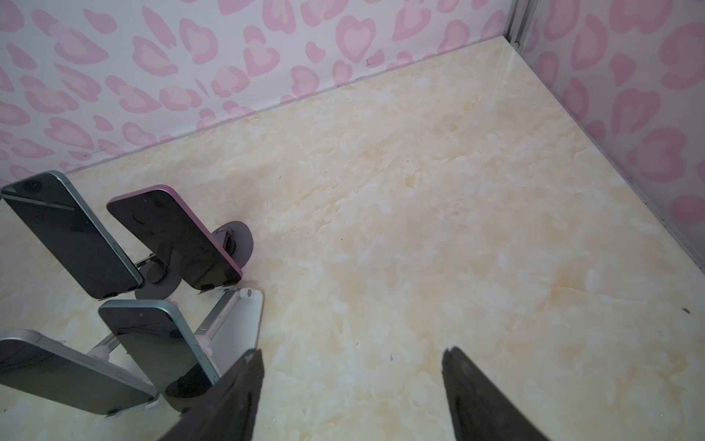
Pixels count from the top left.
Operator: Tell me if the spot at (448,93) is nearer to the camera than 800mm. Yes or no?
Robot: yes
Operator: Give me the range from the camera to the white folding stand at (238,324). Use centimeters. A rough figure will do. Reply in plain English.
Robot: The depth of the white folding stand at (238,324) is 31cm.
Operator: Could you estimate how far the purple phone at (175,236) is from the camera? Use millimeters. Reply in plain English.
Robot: From where the picture was taken, the purple phone at (175,236) is about 271mm away.
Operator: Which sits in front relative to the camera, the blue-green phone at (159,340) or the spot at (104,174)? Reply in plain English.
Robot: Between the blue-green phone at (159,340) and the spot at (104,174), the lens is nearest to the blue-green phone at (159,340).
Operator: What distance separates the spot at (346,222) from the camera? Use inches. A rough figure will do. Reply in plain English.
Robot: The distance from the camera to the spot at (346,222) is 14in.
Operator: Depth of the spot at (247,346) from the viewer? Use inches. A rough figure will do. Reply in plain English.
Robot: In camera coordinates, the spot at (247,346) has a depth of 12in.
